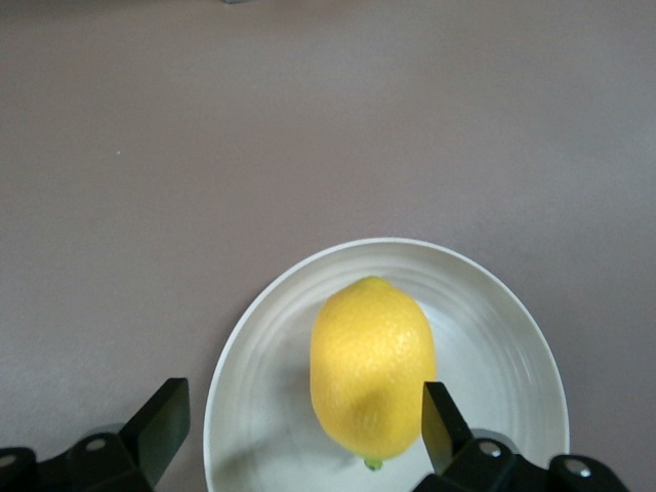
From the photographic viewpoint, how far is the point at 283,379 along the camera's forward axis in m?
0.213

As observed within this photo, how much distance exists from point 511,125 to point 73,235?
0.974ft

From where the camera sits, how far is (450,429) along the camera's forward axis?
116mm

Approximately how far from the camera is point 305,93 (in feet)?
0.870

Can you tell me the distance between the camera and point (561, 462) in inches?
3.88

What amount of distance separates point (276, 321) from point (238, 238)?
0.187 feet

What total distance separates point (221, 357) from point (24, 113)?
0.187m

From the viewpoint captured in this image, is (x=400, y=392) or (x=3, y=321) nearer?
(x=400, y=392)

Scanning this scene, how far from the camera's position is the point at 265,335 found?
0.212 meters

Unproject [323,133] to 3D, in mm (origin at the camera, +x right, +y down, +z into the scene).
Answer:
(-5, -77, 261)

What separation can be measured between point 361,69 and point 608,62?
209 millimetres

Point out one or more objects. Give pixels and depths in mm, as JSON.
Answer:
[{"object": "yellow lemon", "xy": [371, 363], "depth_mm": 169}, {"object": "beige plate", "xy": [513, 339], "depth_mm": 233}]

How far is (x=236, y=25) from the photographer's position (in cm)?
26.8

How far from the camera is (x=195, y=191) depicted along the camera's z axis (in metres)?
0.238

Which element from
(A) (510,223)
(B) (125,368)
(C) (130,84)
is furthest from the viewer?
(A) (510,223)

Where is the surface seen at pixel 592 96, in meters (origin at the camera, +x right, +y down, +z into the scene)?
(0.205, -0.120, 0.308)

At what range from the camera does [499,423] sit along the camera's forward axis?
0.228 m

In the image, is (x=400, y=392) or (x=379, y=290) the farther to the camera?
(x=379, y=290)
